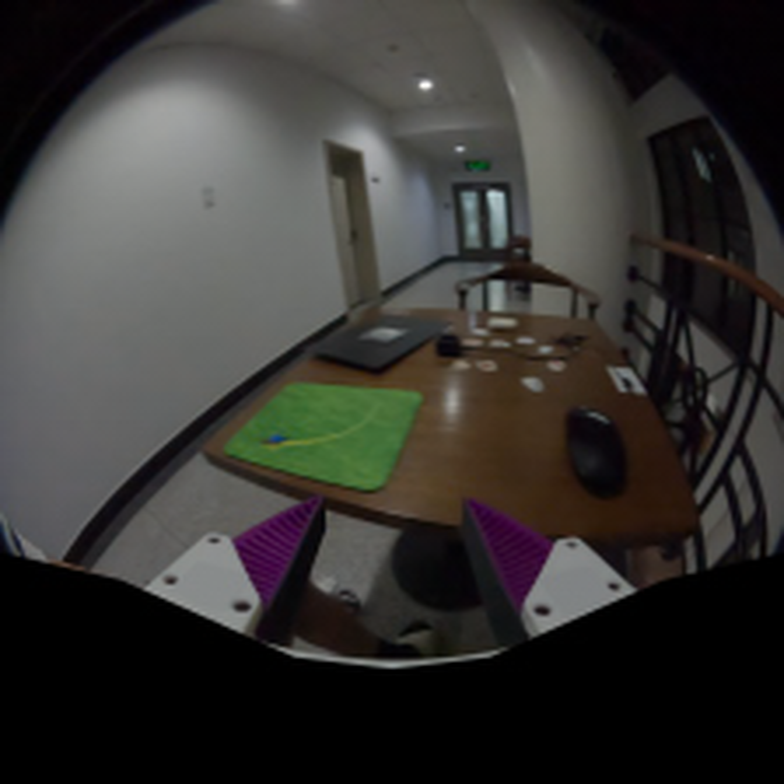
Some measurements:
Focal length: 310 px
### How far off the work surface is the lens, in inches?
It's 10.2 inches up.

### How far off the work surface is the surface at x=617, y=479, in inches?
It's 0.8 inches up.

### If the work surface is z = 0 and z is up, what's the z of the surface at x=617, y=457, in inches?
Its height is 1.7 inches.

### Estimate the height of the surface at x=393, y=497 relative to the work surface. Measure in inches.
Its height is 0.0 inches.

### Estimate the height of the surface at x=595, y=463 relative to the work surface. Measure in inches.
Its height is 1.2 inches.

